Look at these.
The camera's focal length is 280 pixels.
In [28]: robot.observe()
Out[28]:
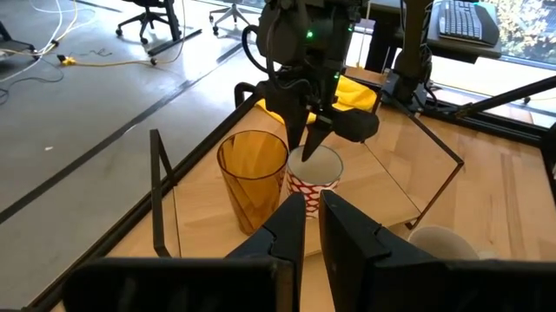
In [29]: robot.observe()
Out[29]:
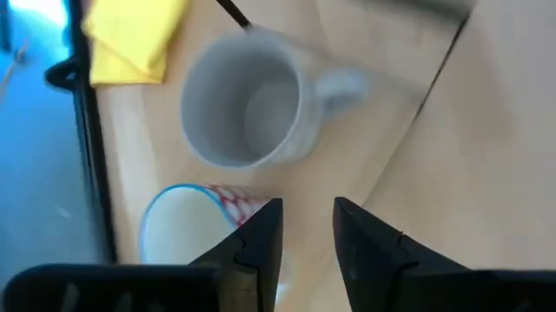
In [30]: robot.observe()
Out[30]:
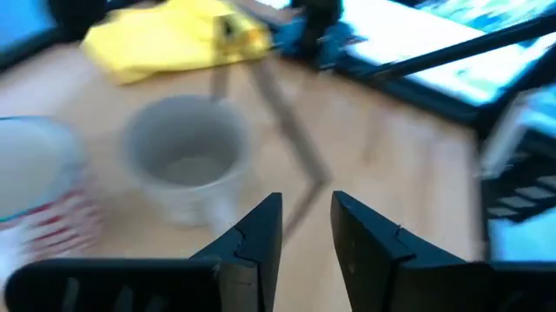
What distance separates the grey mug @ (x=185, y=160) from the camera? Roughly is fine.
Approx. 310 mm

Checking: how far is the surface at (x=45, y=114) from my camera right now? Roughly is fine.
Approx. 372 mm

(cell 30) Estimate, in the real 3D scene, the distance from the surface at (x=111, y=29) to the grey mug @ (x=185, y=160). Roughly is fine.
Approx. 345 mm

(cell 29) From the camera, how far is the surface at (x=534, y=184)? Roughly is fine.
Approx. 240 mm

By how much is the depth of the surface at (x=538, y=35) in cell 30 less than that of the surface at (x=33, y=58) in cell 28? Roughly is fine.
2300 mm

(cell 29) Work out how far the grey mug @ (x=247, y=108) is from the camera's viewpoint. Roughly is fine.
Approx. 289 mm

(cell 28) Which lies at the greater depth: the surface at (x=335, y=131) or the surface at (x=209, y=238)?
The surface at (x=209, y=238)

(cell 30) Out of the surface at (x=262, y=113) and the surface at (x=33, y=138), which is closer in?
The surface at (x=33, y=138)

